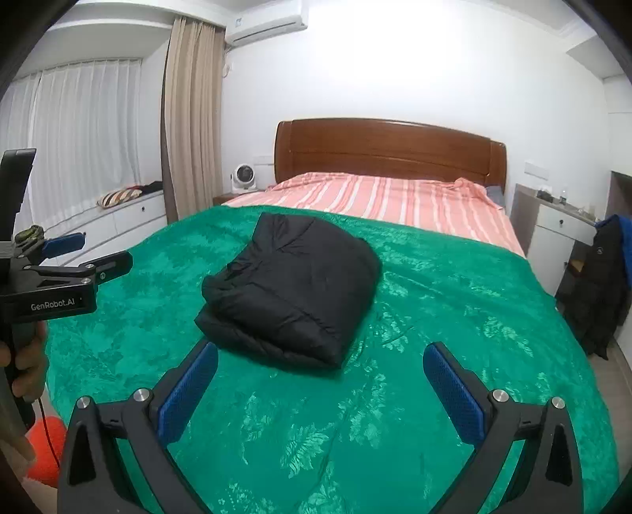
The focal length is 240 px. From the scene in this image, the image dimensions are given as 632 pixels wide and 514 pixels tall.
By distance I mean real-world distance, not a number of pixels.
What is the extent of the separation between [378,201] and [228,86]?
2.04 metres

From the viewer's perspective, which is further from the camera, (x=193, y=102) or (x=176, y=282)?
(x=193, y=102)

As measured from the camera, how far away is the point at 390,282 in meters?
0.59

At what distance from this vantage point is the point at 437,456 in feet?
0.69

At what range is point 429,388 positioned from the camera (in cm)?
30.9

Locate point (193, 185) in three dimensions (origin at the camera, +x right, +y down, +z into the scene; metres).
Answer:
(-1.201, -0.821, 1.972)

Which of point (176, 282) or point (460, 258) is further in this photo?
point (460, 258)

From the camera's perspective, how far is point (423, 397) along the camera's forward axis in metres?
0.30

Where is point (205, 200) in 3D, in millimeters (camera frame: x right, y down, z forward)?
(-1147, -717, 2149)

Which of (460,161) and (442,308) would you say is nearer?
(442,308)

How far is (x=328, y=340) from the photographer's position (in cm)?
32.7

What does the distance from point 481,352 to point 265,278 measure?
41.2 centimetres

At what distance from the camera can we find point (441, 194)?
1.42 meters

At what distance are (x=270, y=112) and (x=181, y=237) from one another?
1.66m

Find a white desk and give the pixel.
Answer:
(561, 233)

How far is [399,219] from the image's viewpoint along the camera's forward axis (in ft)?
3.95

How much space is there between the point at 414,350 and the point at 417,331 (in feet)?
0.18

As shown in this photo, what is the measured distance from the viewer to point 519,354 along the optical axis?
13.26 inches
